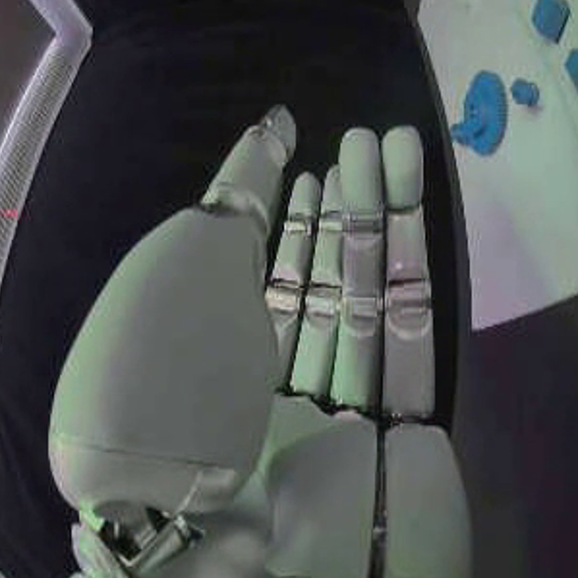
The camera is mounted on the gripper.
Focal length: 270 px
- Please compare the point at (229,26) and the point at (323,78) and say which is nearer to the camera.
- The point at (323,78).
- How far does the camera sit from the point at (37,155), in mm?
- Approx. 973 mm.
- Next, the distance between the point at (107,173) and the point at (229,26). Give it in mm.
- Approx. 740 mm.
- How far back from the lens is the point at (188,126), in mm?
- Approx. 794 mm.
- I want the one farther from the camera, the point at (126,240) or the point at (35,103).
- The point at (35,103).
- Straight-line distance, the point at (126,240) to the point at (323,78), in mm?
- Approx. 803 mm.
